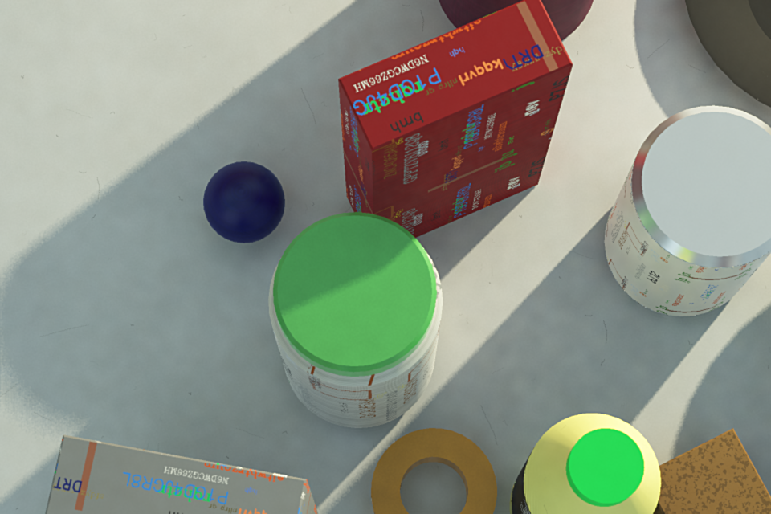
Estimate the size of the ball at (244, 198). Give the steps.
True size ≈ 3.9 cm
Edge pixels: (244, 161), (244, 242)
Size in pixels = 242 - 161 = 81 px
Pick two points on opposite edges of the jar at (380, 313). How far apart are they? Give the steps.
True size ≈ 7.2 cm
Edge pixels: (276, 340), (442, 298)
Size in pixels = sqrt((442 - 276)^2 + (340 - 298)^2) = 171 px
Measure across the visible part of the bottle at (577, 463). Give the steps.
True size ≈ 5.5 cm
Edge pixels: (524, 463), (657, 463)
Size in pixels = 657 - 524 = 133 px
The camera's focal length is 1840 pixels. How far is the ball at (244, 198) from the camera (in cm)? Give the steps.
Distance = focal length * true size / size in pixels = 1840 * 3.9 / 81 = 88.6 cm
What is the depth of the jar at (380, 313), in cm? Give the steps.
Distance = focal length * true size / size in pixels = 1840 * 7.2 / 171 = 77.5 cm
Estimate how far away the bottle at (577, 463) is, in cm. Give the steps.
Distance = focal length * true size / size in pixels = 1840 * 5.5 / 133 = 76.1 cm
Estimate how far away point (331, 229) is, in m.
0.765
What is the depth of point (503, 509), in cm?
87.9
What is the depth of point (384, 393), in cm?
79.9
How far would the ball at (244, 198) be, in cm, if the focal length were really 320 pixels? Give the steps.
Distance = focal length * true size / size in pixels = 320 * 3.9 / 81 = 15.4 cm
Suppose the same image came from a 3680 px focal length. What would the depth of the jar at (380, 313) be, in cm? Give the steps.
Distance = focal length * true size / size in pixels = 3680 * 7.2 / 171 = 154.9 cm
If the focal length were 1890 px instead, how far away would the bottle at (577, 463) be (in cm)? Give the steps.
Distance = focal length * true size / size in pixels = 1890 * 5.5 / 133 = 78.2 cm
